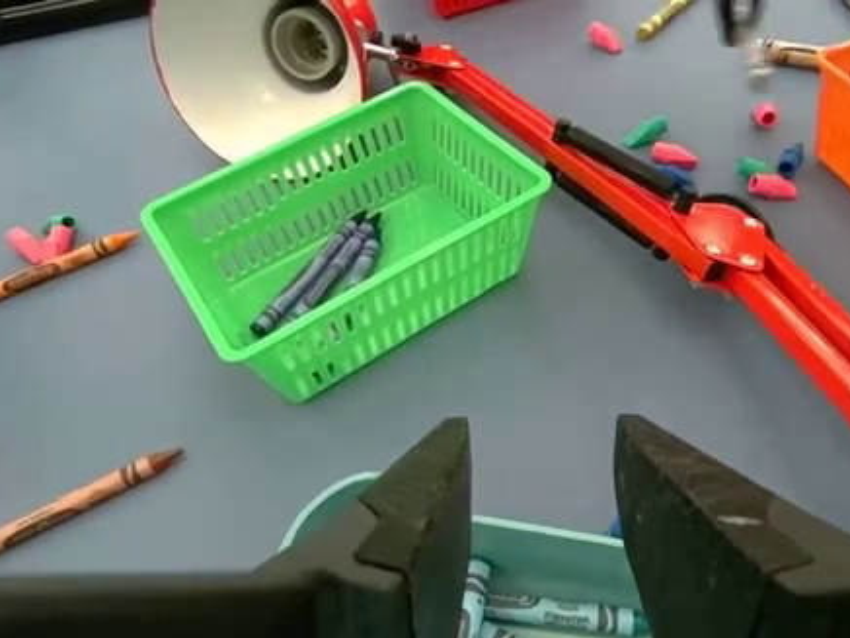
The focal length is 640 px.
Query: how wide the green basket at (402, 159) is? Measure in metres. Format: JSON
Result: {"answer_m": 0.151}
